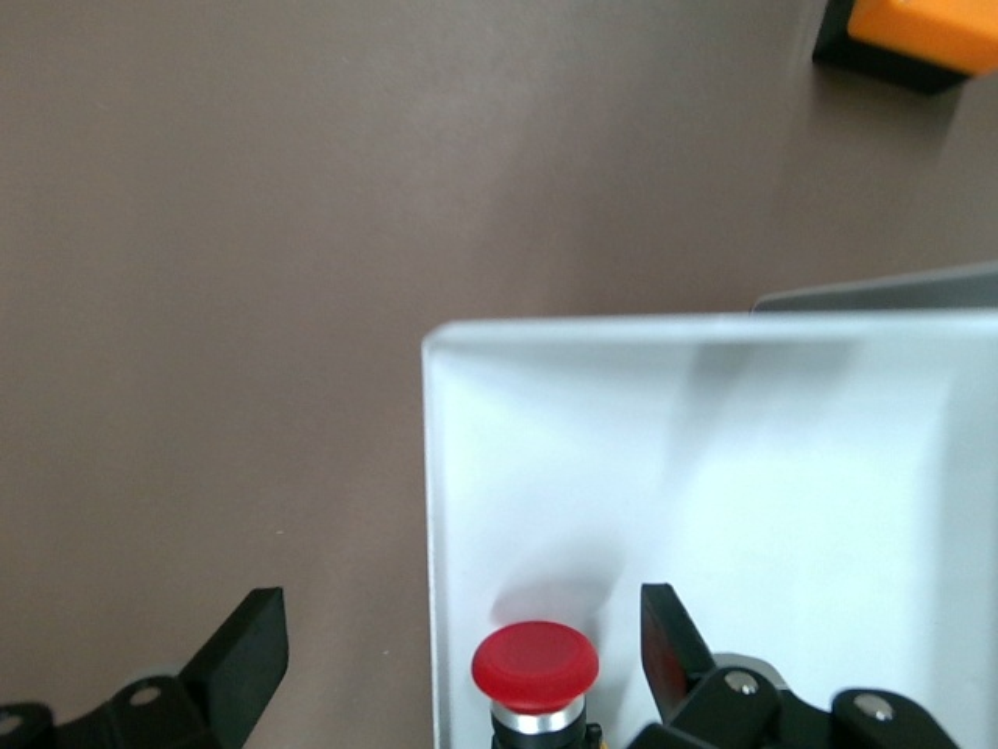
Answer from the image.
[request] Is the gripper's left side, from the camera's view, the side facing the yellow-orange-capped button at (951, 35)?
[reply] No
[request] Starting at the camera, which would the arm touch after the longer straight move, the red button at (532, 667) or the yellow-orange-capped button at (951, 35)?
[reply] The yellow-orange-capped button
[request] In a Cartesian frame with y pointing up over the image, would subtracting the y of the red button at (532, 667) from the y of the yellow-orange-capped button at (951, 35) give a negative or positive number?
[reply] Positive
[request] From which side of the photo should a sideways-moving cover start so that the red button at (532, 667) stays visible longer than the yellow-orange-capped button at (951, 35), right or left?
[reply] Right
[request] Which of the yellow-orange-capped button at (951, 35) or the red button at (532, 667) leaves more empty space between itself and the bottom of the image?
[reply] The yellow-orange-capped button
